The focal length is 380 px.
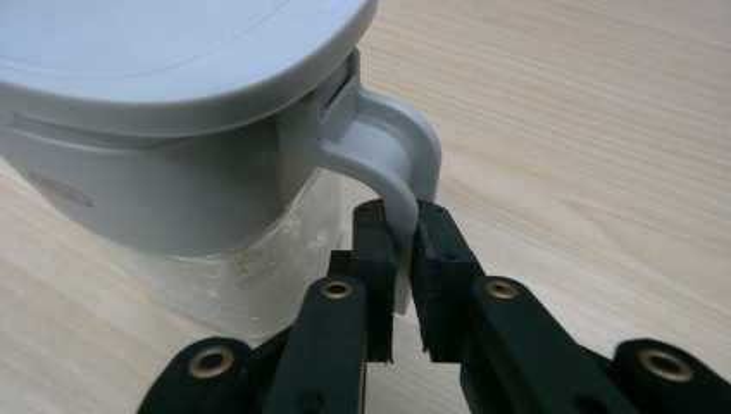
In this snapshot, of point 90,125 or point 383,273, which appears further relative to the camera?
point 383,273

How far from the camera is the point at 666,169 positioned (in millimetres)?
212

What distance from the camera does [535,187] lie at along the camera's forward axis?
0.651 feet

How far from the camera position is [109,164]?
66 mm

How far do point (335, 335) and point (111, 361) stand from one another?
124 mm

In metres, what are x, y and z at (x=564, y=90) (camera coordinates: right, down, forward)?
(0.134, -0.078, 0.248)

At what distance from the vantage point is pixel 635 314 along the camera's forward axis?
0.528ft

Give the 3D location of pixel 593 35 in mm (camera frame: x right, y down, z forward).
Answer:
(181, -136, 292)

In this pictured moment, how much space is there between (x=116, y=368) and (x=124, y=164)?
10.3 centimetres

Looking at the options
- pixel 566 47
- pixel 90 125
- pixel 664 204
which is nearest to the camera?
pixel 90 125

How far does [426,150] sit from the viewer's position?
102 mm

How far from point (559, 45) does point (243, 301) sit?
28.7 centimetres

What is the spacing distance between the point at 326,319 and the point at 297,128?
1.45 inches

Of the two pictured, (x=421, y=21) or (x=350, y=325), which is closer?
(x=350, y=325)

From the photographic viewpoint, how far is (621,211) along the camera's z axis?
0.19 metres

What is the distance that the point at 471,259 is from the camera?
3.05 inches

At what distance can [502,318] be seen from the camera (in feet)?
0.21

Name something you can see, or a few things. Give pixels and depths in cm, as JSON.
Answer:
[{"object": "white lidded jug", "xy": [174, 130], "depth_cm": 5.3}]
